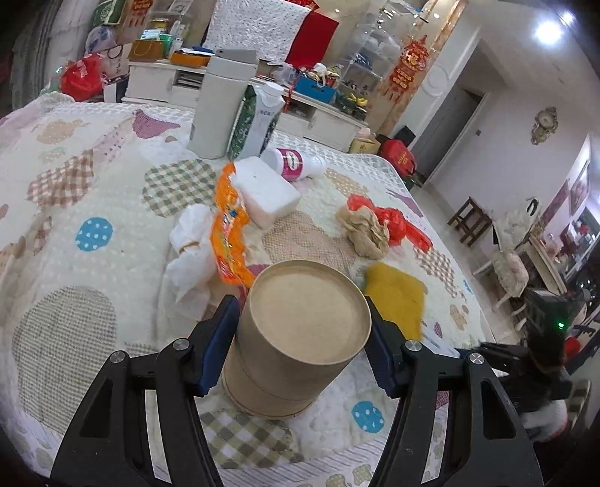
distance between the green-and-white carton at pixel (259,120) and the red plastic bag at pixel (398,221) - 24.0 cm
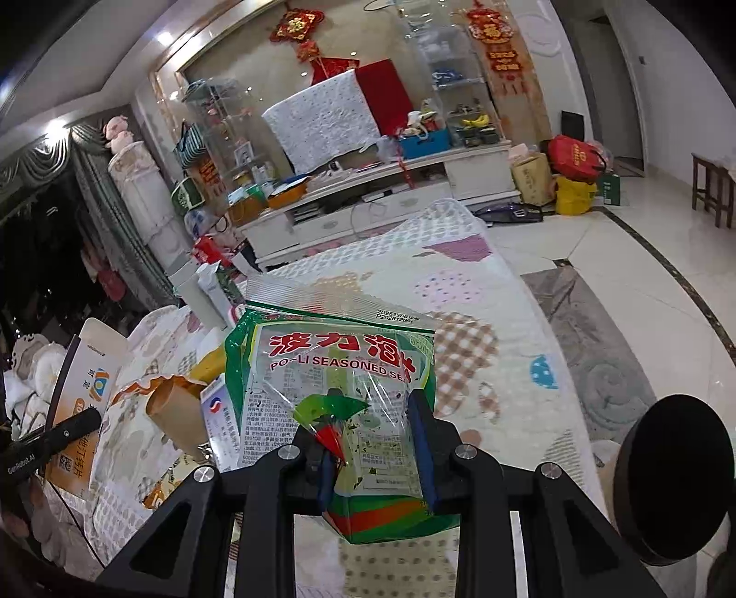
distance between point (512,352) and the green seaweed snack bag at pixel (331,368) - 19.2 cm
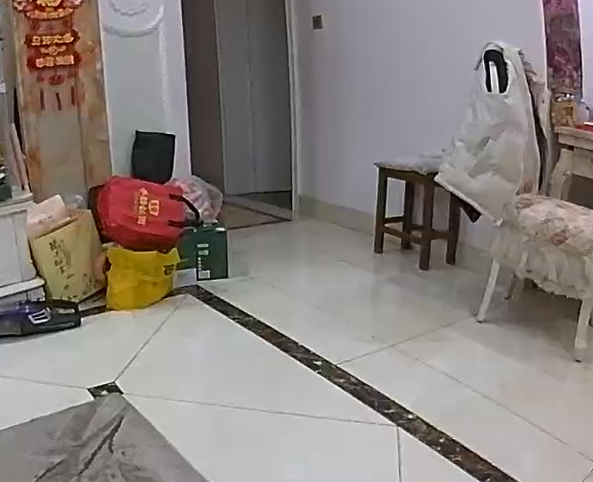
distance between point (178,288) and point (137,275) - 28.6 cm
